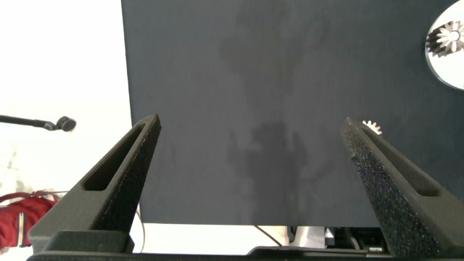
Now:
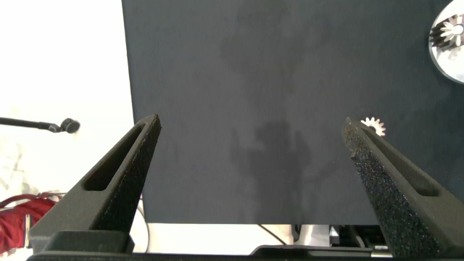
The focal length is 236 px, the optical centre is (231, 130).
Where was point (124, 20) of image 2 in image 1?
[123, 19]
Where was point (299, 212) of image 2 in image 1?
[295, 213]
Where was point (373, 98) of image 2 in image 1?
[370, 102]
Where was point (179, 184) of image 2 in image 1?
[176, 184]
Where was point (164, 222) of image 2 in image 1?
[160, 223]
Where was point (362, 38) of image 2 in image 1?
[360, 42]
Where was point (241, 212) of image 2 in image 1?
[238, 212]
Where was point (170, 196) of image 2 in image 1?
[166, 197]
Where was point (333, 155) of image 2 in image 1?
[329, 157]
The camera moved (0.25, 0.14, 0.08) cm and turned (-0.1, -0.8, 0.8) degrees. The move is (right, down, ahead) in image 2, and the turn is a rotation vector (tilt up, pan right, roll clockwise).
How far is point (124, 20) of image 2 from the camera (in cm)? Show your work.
In image 1: (123, 19)
Lens distortion: small
Without the rotation = (123, 19) rotated by (0.1, 0.8, -0.8) degrees = (125, 21)
Parallax in x = 125 - 124 = 1 px, too small to triangulate
Depth by eye ≈ 43.8 cm
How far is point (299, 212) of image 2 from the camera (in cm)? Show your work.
In image 1: (295, 213)
Lens distortion: small
Without the rotation = (295, 213) rotated by (0.1, 0.8, -0.8) degrees = (300, 212)
Parallax in x = 300 - 299 = 1 px, too small to triangulate
Depth by eye ≈ 40.7 cm
